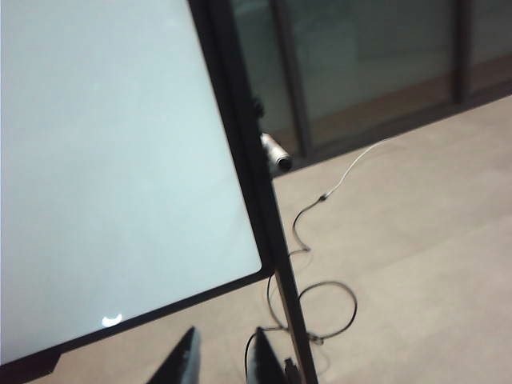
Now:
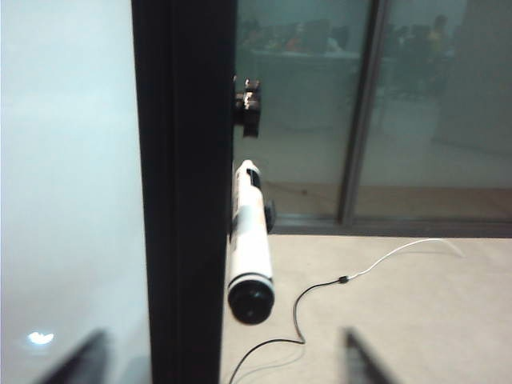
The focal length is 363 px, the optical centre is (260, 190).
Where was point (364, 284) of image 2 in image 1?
[339, 195]
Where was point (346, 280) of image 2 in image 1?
[325, 197]
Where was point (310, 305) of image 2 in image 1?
[305, 224]
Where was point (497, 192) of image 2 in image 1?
[419, 85]
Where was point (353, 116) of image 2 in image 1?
[285, 63]
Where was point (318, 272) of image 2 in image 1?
[302, 200]
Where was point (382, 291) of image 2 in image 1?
[355, 195]
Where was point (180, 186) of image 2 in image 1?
[249, 136]
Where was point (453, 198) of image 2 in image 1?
[387, 102]
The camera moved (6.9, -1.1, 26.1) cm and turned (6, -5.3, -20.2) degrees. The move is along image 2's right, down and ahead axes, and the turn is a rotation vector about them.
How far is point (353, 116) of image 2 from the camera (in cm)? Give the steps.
Match in image 1: (285, 63)
Lens distortion: small
Without the rotation = (285, 63) rotated by (-6, 5.3, 20.2) degrees = (353, 124)
Shift in y = 124 - 116 = 8 px, too small to triangulate
Estimated depth ≈ 160.9 cm
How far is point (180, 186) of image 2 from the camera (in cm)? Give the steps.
Match in image 1: (249, 136)
Lens distortion: small
Without the rotation = (249, 136) rotated by (-6, 5.3, 20.2) degrees = (295, 179)
Shift in x = 295 - 180 = 115 px
Pixels from centre = 295 - 260 = 35 px
Depth = (focal length · move right - pixels from centre · move ahead) / shift = (363 · 6.9 - 35 · 26.1) / 115 = (2504.7 - 913.5) / 115 = 1591.2 / 115 = 13.8 cm
